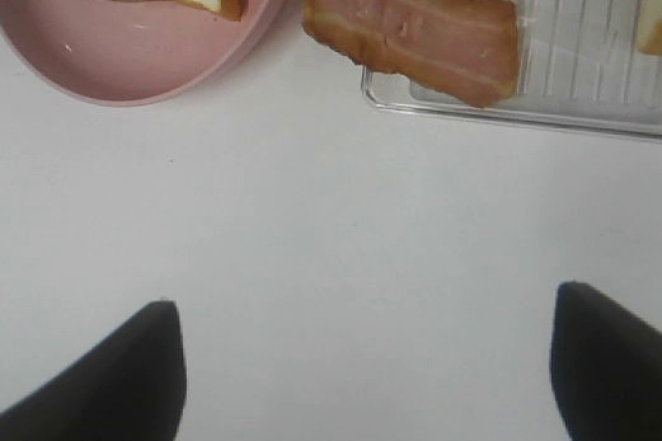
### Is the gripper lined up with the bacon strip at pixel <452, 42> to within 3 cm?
No.

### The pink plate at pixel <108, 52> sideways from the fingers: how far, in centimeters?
Around 14.1 cm left.

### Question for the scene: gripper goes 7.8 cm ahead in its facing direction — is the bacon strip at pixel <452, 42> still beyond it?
Yes.

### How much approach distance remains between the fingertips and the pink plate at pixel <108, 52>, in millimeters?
It's 277 mm.

